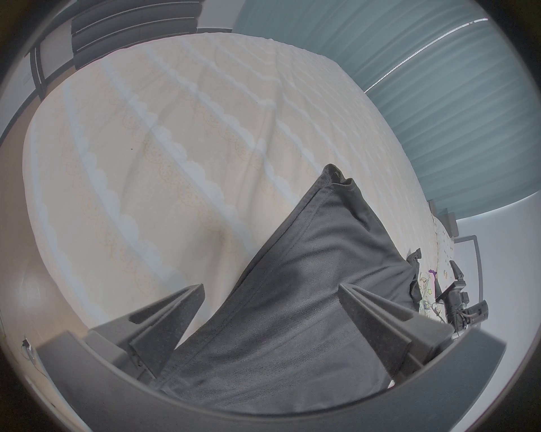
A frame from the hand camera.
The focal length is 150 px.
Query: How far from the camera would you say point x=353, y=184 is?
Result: 6.7 inches
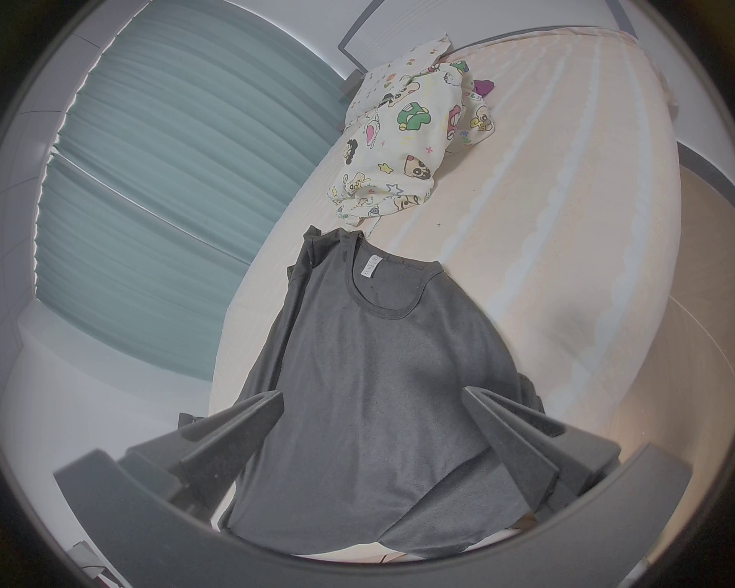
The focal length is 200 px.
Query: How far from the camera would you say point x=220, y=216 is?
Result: 49.2 inches
